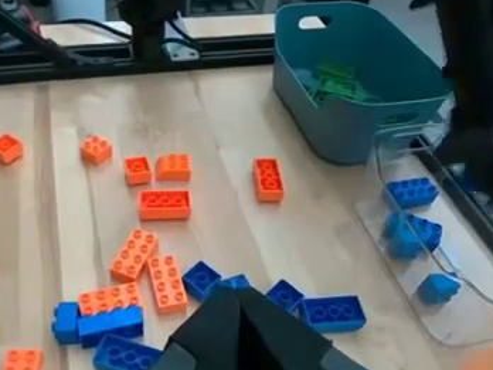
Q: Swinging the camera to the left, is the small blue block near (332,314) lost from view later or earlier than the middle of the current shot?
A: earlier
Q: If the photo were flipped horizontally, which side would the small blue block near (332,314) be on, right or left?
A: left
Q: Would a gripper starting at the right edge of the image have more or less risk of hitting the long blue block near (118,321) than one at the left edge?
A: less
